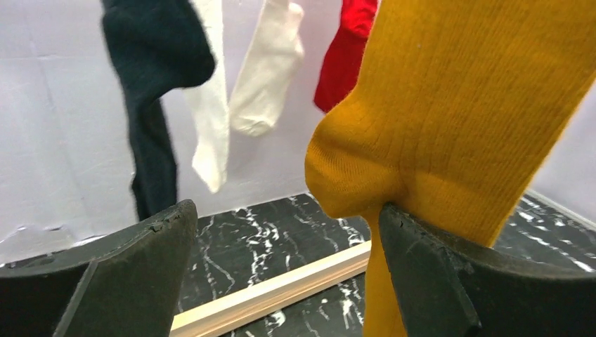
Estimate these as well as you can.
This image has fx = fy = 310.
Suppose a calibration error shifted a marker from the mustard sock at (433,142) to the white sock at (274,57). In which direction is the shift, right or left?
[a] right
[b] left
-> b
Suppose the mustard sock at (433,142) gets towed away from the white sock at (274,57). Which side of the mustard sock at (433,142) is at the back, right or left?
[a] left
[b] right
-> a
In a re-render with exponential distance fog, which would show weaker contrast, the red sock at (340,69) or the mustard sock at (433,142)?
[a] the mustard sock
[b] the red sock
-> b
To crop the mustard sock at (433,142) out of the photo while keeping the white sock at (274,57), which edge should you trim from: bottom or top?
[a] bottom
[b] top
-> a
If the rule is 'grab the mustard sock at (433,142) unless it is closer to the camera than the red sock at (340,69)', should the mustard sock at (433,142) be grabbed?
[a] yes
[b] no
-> b
